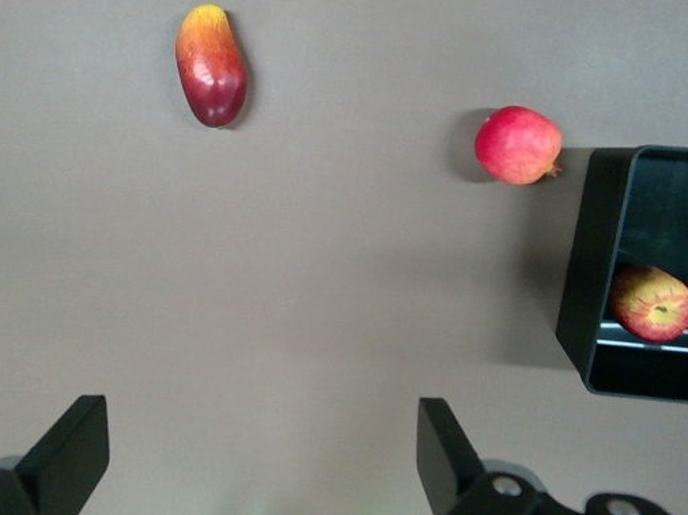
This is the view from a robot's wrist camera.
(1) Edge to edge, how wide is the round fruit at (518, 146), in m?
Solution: It's about 0.079 m across.
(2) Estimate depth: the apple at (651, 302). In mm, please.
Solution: The apple at (651, 302) sits about 513 mm away.
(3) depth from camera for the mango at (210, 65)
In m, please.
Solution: Roughly 0.521 m from the viewpoint.
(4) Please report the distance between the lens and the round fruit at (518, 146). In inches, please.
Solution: Close to 19.5 in.
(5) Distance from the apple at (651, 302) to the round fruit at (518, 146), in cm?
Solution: Around 20.7 cm.
